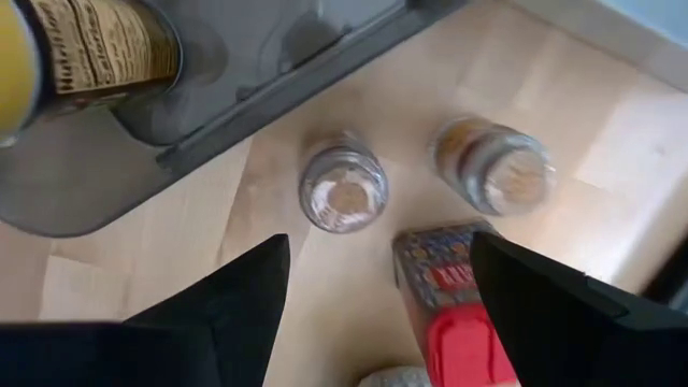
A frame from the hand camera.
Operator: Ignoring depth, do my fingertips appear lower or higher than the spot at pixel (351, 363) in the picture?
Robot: higher
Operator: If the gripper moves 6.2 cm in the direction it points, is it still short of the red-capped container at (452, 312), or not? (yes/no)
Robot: no
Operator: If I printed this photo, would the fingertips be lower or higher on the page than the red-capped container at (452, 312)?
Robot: higher
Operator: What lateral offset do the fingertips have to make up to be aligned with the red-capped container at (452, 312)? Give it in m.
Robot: right by 0.037 m
